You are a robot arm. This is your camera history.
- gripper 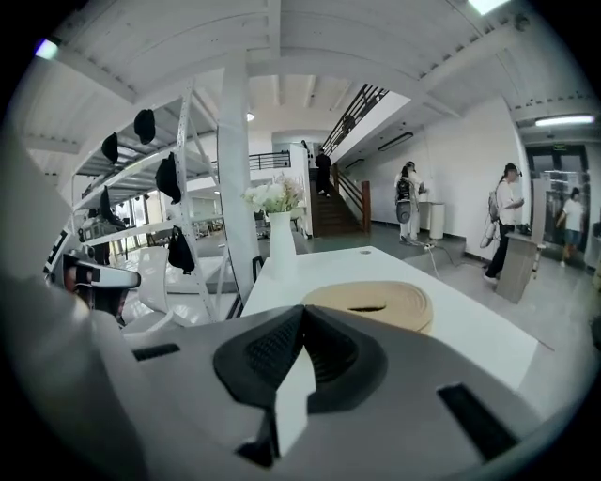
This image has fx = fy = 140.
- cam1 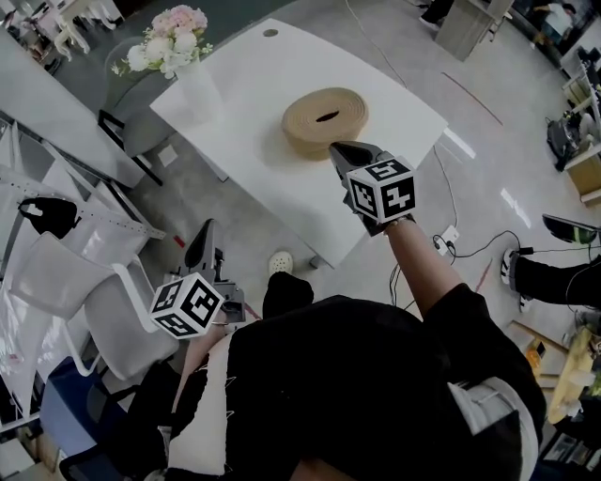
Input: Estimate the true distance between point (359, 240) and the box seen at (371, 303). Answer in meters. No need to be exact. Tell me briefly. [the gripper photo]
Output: Close to 2.9 m.
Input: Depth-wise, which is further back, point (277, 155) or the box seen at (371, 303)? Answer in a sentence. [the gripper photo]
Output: I think point (277, 155).
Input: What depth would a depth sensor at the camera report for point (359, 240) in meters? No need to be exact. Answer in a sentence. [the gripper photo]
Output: I'd say 2.9 m.
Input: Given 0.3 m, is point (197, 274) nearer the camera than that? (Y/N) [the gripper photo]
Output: N
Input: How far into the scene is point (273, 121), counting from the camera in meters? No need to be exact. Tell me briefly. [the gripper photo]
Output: Approximately 4.7 m.
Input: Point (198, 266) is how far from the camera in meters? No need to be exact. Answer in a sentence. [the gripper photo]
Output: The camera is 0.7 m from point (198, 266).
